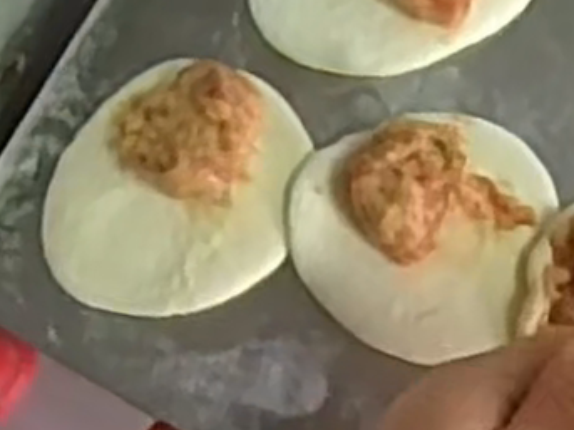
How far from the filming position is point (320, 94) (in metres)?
0.452

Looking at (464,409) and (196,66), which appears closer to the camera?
(464,409)

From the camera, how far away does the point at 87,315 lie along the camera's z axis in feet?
1.437

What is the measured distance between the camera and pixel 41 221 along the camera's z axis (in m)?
0.439

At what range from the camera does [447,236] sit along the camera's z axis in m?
0.430

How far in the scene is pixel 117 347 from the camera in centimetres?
43.8

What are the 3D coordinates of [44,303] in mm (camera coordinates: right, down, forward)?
(-85, 31, 437)

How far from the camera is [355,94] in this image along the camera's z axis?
0.452 meters

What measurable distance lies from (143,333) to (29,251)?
49mm

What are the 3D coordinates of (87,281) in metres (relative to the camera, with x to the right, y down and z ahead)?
(-0.070, 0.023, 0.436)

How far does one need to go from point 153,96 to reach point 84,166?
3.5 centimetres

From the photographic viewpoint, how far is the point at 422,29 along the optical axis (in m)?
0.446

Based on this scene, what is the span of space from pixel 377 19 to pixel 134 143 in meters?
0.098

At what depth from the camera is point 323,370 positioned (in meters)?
0.435

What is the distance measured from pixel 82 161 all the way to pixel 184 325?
0.224 feet

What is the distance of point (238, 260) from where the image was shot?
0.433 meters

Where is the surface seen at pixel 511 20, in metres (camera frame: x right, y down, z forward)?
(0.082, -0.071, 0.457)

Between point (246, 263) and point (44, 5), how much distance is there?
0.399ft

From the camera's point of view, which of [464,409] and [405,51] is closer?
[464,409]

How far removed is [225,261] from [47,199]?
2.64 inches
